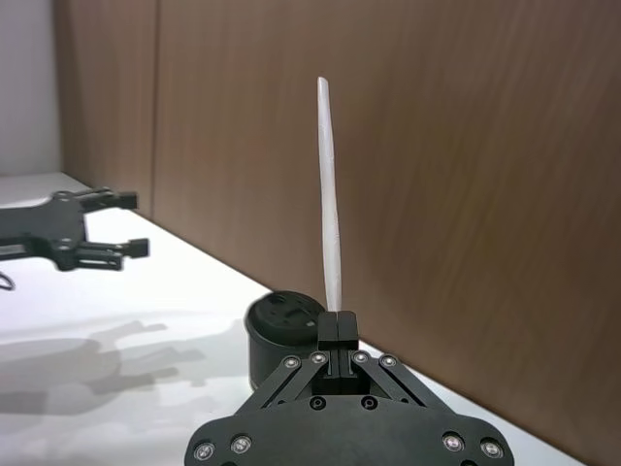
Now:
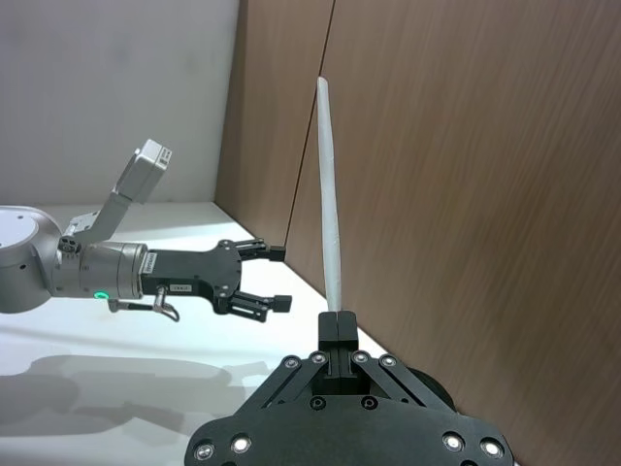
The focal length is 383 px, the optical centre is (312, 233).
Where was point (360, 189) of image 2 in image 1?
[220, 131]
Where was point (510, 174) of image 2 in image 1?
[355, 94]
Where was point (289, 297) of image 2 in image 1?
[145, 240]
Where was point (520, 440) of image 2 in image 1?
[392, 337]
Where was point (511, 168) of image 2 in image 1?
[355, 88]
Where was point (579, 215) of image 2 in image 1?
[414, 124]
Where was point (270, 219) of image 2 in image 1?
[131, 180]
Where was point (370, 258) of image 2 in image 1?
[240, 201]
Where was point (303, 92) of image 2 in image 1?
[143, 31]
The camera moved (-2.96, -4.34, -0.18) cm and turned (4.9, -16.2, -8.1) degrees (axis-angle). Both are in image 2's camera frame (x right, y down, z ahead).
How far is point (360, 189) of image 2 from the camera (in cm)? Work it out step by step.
In image 1: (220, 131)
Lens distortion: small
With the camera's turn undone = (220, 131) rotated by (-4.9, 16.2, 8.1) degrees = (343, 163)
Shift in y = 163 - 189 = -26 px
Pixels from centre = 163 - 233 = -70 px
Depth = (focal length * move down - pixels from centre * move ahead) / shift = (383 * (-4.34) - (-70) * (-0.18)) / (-26) = (-1662.22 - 12.6) / (-26) = -1674.82 / (-26) = 64.4 cm
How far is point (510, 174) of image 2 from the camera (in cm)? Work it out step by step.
In image 1: (355, 94)
Lens distortion: small
With the camera's turn undone = (355, 94) rotated by (-4.9, 16.2, 8.1) degrees = (487, 136)
Shift in y = 136 - 174 = -38 px
Pixels from centre = 136 - 233 = -97 px
Depth = (focal length * move down - pixels from centre * move ahead) / shift = (383 * (-4.34) - (-97) * (-0.18)) / (-38) = (-1662.22 - 17.46) / (-38) = -1679.68 / (-38) = 44.2 cm
